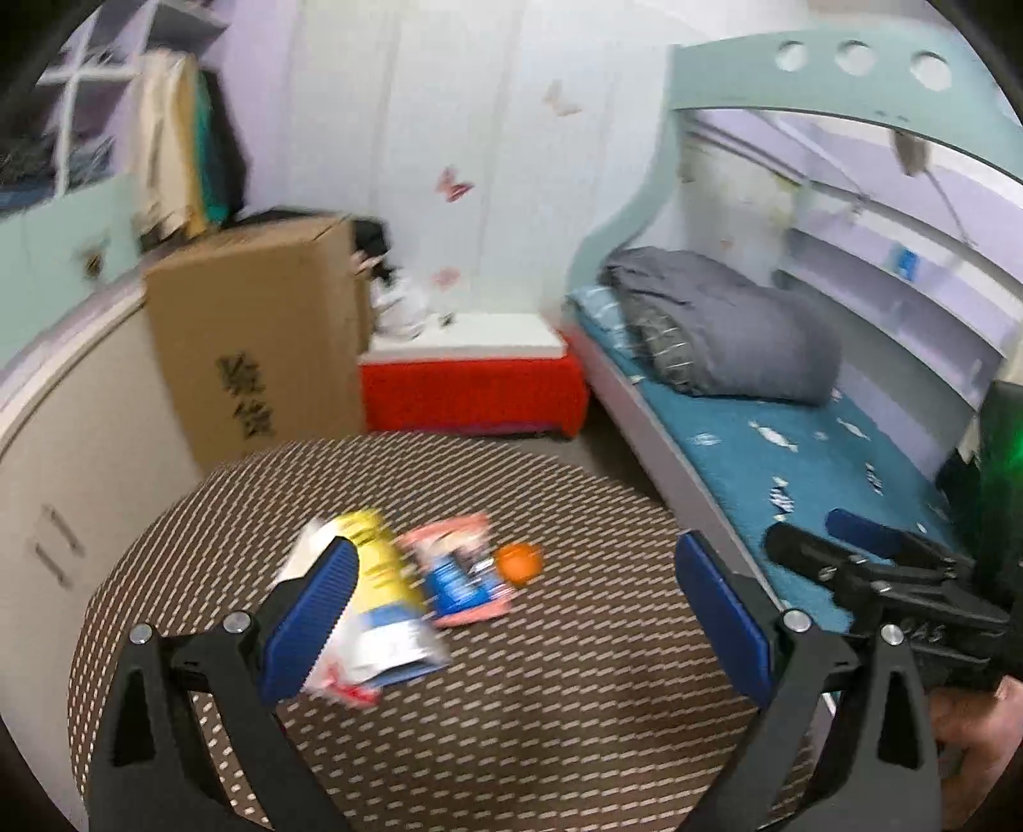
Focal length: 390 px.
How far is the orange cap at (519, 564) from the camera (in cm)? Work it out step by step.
Real size ~ 3.2 cm
Edges: (513, 543), (526, 585)
Size in the image = sqrt((526 - 513)**2 + (585 - 543)**2) = 44 px
Depth = focal length * real size / size in the image = 390 * 3.2 / 44 = 28.4 cm
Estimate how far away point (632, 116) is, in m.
1.109
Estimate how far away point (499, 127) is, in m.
1.085
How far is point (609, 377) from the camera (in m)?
1.283
